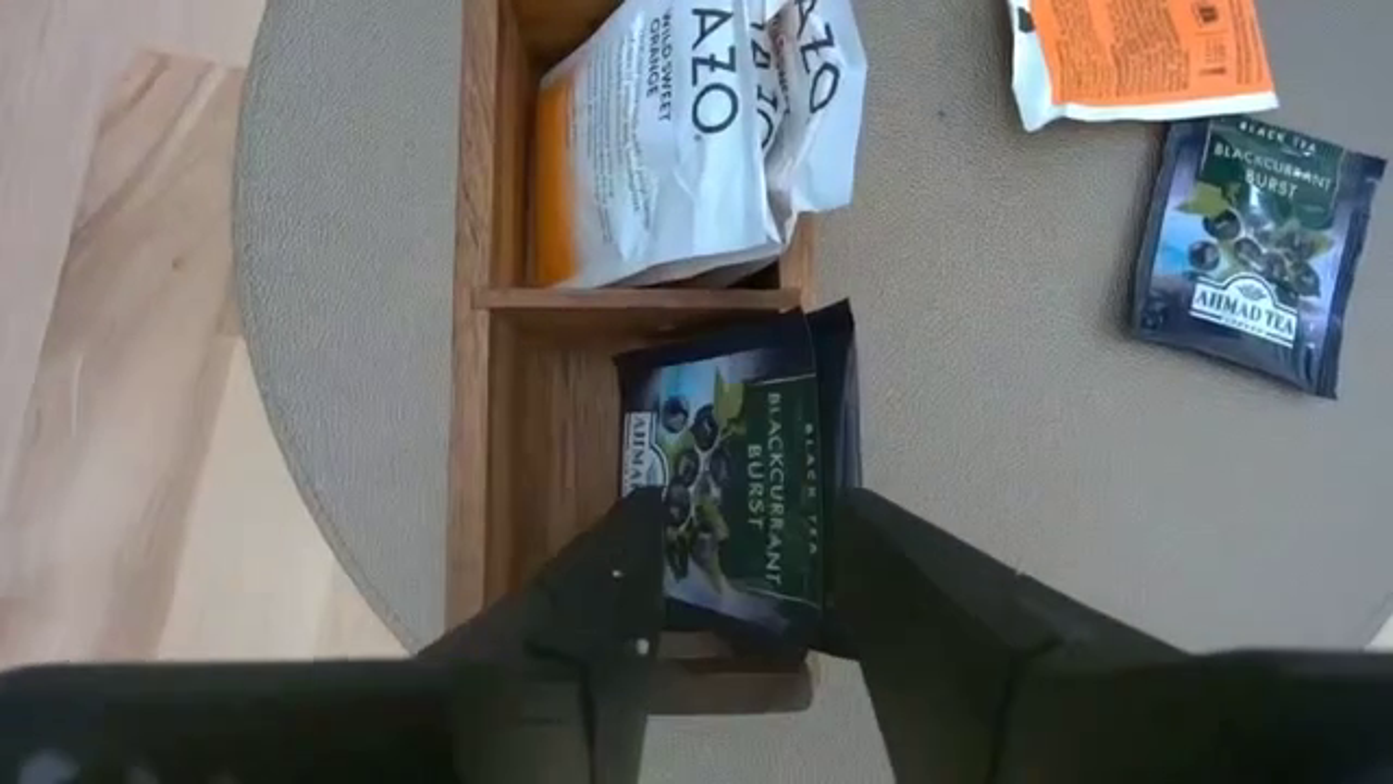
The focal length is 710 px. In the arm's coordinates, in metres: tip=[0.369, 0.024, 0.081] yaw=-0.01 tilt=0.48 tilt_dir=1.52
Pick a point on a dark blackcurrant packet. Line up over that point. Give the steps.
Dark blackcurrant packet: at (743, 480)
Spot straight below the gripper: (739, 508)
Gap right in the image ≈ 0.001 m
Gap up in the image ≈ 0.006 m
Image right, in the arm's axes = (cos(yaw), sin(yaw)) = (cos(-0.01), sin(-0.01)) = (1.000, -0.010)
Image up, in the arm's axes = (-sin(yaw), cos(yaw)) = (0.010, 1.000)
Move = gap right × image right + gap up × image up = 0.001 × (1.000, -0.010) + 0.006 × (0.010, 1.000) = (0.001, 0.006) m
Target = tip + move = (0.369, 0.024) + (0.001, 0.006) = (0.370, 0.030) m
Distance to move = √(0.001² + 0.006²) = 0.006 m
Lined up before the move (within 0.02 m)? 0.006 < 0.02, so yes
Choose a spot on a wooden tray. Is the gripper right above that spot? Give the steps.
Wooden tray: at (473, 373)
Spot straight below the gripper: (739, 508)
Gap right in the image ≈ -0.056 m
Gap up in the image ≈ 0.027 m
Image right, in the arm's axes = (cos(yaw), sin(yaw)) = (cos(-0.01), sin(-0.01)) = (1.000, -0.010)
Image up, in the arm's axes = (-sin(yaw), cos(yaw)) = (0.010, 1.000)
Move = gap right × image right + gap up × image up = -0.056 × (1.000, -0.010) + 0.027 × (0.010, 1.000) = (-0.056, 0.028) m
Target = tip + move = (0.369, 0.024) + (-0.056, 0.028) = (0.313, 0.052) m
Distance to move = √((-0.056)² + 0.028²) = 0.063 m
Lined up (within 0.02 m)? 0.063 ≥ 0.02, so no
